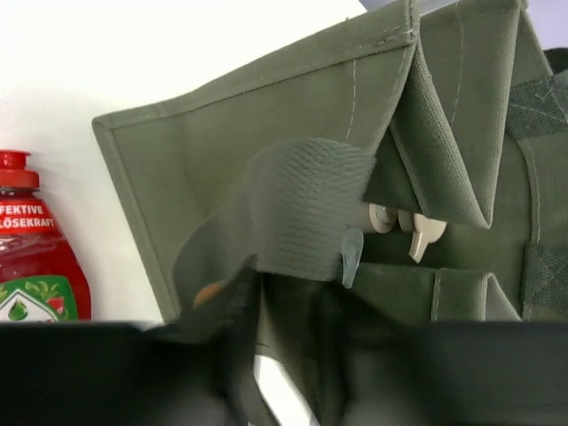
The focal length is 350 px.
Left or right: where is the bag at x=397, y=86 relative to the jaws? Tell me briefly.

Right, as far as I can tell.

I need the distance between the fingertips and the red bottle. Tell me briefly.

Estimated at 0.182 metres.

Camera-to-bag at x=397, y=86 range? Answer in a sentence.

It's about 0.111 metres away.

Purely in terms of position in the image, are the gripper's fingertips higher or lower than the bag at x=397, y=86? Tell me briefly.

In the image, the gripper's fingertips appear lower than the bag at x=397, y=86.

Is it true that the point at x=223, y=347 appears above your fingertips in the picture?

No.

